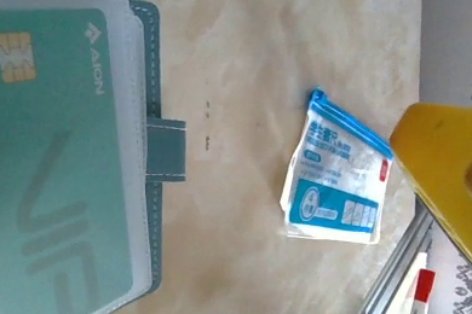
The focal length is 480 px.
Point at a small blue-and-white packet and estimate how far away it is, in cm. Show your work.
Pixel: (335, 187)
Endpoints: (326, 239), (348, 113)
Apparent size = √((348 - 326)² + (239 - 113)²) = 128 px
Physical size ≈ 8.4 cm
Depth = focal length · physical size / apparent size = 480 · 8.4 / 128 = 31.5 cm
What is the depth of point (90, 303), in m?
0.143
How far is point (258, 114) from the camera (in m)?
0.230
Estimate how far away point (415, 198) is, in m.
0.513
